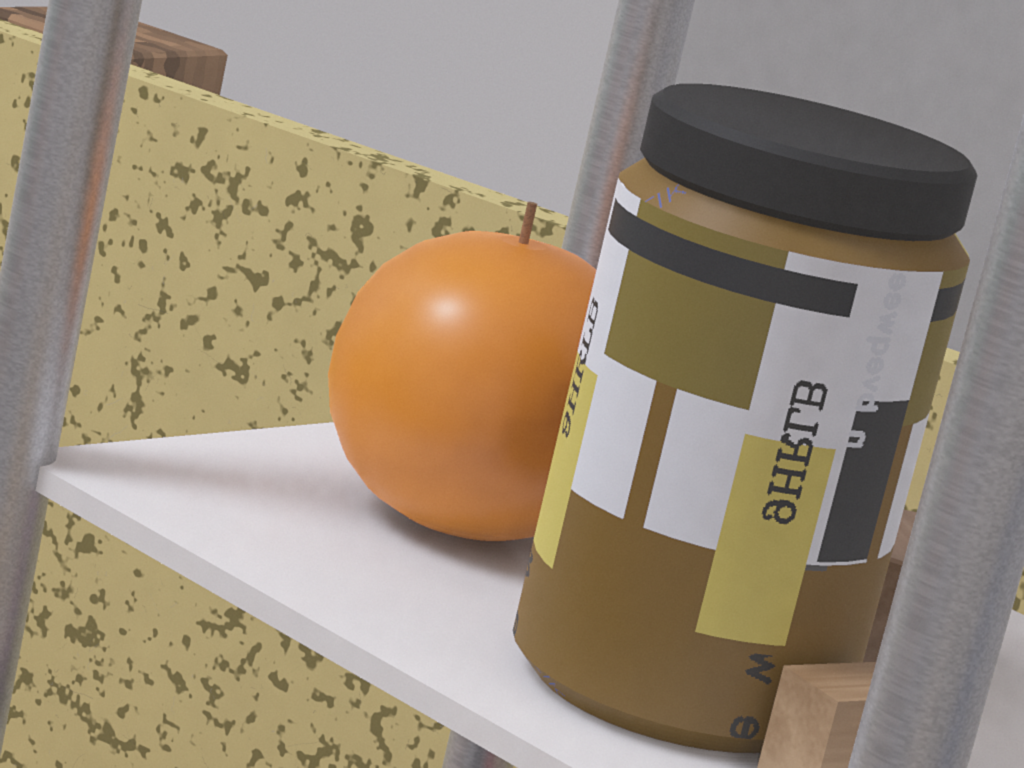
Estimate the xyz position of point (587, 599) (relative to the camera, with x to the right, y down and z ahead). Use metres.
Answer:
(0.016, 0.046, 0.633)

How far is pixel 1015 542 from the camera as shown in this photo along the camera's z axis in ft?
1.756

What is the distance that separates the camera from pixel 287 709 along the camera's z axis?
1.196 meters

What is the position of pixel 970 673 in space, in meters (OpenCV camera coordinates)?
(0.083, 0.052, 0.541)

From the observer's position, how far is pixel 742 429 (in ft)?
2.006

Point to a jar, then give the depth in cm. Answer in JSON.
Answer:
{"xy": [742, 410], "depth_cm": 61.1}

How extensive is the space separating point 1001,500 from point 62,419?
274 millimetres

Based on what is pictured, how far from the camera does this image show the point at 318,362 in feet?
3.833

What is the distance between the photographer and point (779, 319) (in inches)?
23.83

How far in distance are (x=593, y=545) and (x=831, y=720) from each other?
0.062 meters

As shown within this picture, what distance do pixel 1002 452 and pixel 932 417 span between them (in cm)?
51.1

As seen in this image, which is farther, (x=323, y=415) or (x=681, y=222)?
(x=323, y=415)

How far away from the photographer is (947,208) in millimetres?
615

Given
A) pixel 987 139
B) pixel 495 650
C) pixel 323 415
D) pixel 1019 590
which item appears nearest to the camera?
pixel 495 650

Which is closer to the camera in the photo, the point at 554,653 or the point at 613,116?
the point at 554,653

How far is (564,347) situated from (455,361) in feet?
0.086

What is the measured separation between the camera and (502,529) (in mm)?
719

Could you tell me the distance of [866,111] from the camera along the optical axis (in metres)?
5.032
